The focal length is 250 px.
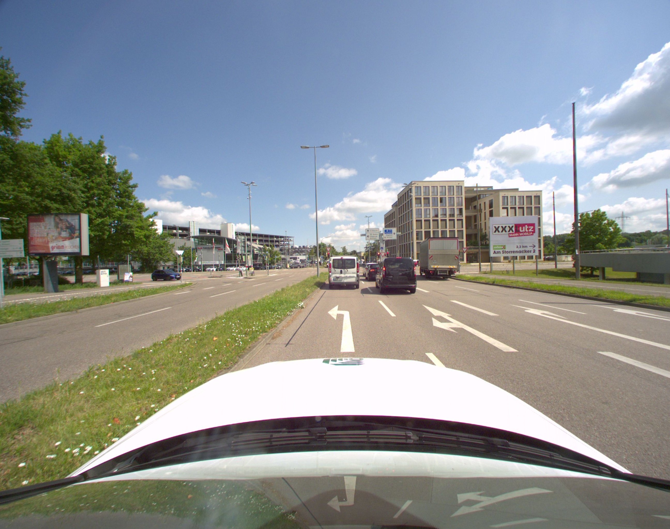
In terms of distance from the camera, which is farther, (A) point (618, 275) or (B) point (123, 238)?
(A) point (618, 275)

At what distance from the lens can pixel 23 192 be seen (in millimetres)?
17251

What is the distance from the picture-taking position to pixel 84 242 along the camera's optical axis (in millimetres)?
17080

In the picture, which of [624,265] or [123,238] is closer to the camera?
[624,265]

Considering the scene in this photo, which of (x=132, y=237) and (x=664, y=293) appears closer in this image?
(x=664, y=293)

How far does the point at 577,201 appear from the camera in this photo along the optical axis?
16210mm

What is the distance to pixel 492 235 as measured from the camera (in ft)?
88.0

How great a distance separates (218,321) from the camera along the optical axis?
6063 mm

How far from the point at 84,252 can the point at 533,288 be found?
28017mm

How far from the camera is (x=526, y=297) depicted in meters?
10.8

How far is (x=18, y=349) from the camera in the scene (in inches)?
205

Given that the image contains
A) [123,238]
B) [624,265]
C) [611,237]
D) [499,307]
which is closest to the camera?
[499,307]

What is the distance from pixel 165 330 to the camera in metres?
6.03

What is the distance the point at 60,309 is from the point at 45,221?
12530mm

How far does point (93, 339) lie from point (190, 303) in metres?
5.61

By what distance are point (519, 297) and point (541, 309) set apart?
3.24 metres

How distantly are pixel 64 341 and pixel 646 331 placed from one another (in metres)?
12.8

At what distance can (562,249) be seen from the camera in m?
35.1

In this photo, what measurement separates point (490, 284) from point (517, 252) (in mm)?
13086

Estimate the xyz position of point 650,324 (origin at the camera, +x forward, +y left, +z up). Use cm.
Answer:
(601, -745, -145)

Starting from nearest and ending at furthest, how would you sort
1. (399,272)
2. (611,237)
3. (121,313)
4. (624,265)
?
(121,313)
(399,272)
(624,265)
(611,237)

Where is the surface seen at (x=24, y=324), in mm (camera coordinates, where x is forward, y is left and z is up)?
(8211, 10309, -1977)

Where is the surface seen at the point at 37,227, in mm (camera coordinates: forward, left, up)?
(17022, 20526, 2410)
